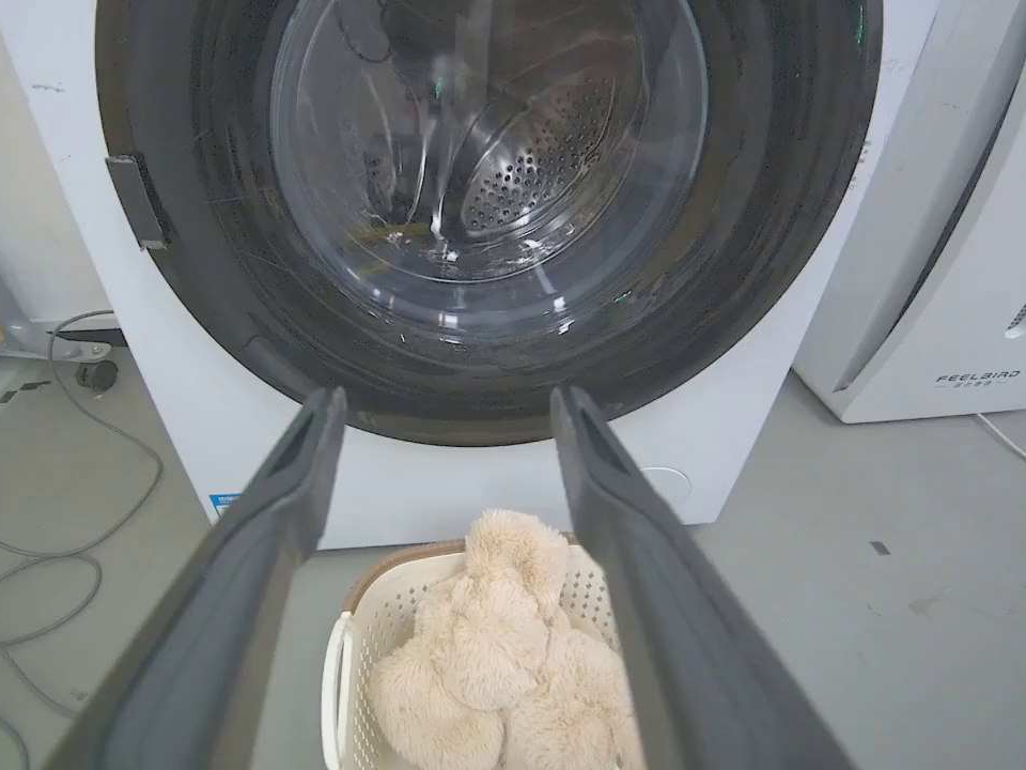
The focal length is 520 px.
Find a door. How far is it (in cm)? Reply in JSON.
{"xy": [208, 266], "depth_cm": 37.0}
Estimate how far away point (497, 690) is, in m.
0.413
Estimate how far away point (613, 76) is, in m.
0.360
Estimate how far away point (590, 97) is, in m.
0.373
